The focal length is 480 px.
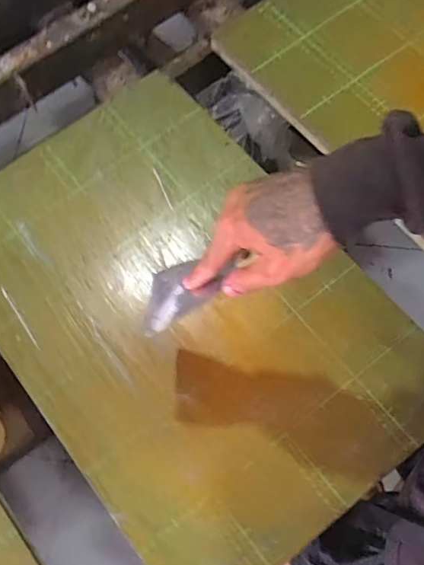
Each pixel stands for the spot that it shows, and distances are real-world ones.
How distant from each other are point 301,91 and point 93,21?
300 millimetres

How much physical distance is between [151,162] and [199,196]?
0.082m

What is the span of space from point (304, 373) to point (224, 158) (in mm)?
298

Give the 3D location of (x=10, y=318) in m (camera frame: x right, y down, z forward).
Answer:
(-0.242, 0.045, 0.571)

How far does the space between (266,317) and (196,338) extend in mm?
85

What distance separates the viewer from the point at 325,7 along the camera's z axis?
0.750 metres

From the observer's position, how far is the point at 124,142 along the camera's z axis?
670 millimetres

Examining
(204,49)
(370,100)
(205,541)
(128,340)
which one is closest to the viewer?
(205,541)

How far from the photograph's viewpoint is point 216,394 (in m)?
0.531

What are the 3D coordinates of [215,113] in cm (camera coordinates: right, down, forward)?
(0.7, -34.1, 106.0)

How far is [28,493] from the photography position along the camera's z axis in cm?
117.0

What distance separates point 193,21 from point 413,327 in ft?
2.008

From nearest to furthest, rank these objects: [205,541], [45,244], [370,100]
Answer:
1. [205,541]
2. [45,244]
3. [370,100]

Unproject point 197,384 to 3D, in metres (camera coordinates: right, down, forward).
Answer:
(-0.017, 0.117, 0.537)

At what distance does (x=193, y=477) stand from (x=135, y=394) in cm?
11.1

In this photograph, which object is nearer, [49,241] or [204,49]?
[49,241]

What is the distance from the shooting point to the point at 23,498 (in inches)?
45.66

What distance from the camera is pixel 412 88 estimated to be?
0.701m

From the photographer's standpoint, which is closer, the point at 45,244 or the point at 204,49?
the point at 45,244

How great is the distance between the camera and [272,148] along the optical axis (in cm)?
107.0

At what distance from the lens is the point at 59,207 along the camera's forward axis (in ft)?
2.078

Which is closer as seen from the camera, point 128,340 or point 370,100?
point 128,340

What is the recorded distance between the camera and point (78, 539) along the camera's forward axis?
1.182 metres
